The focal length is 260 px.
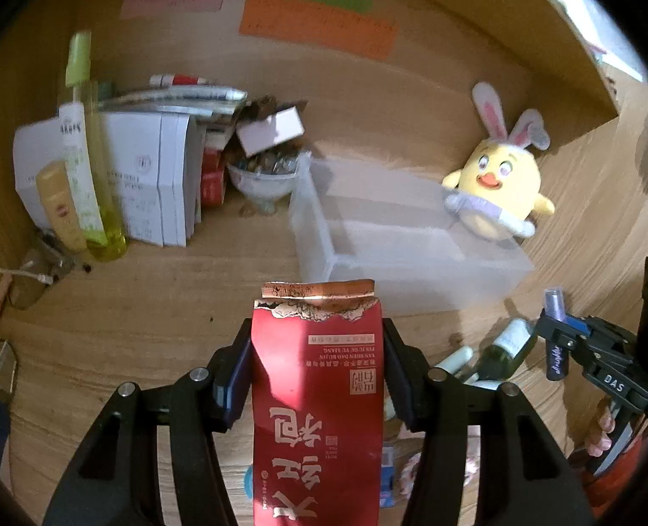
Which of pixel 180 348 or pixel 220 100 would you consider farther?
pixel 220 100

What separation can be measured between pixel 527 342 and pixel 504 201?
0.25m

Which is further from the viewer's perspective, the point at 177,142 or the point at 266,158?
the point at 266,158

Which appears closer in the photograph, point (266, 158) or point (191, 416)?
point (191, 416)

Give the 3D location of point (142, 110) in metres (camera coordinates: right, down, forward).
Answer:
(-0.152, -0.128, 0.150)

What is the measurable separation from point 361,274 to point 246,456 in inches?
5.55

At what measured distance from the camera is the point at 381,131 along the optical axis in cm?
36.2

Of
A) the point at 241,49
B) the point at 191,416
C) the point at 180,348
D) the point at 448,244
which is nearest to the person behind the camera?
the point at 191,416

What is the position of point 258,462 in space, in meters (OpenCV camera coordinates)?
(-0.025, 0.078, 0.077)

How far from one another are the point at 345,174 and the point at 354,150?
121mm

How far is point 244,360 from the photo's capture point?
0.286 ft

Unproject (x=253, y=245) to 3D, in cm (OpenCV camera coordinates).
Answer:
(-7.3, -1.8, 26.2)

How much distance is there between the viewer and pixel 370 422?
8.2 centimetres

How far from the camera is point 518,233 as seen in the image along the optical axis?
31.5cm

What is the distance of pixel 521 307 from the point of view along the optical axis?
0.953 feet

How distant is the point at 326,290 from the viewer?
11.0 cm

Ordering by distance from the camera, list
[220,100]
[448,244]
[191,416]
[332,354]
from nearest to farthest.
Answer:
[191,416] → [332,354] → [220,100] → [448,244]

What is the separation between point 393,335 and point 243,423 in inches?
4.57

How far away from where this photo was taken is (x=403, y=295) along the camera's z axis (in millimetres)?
206

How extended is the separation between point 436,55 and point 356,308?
1.350ft

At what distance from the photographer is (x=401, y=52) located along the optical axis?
27.1 cm

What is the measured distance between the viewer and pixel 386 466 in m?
0.13

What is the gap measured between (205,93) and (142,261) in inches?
6.84
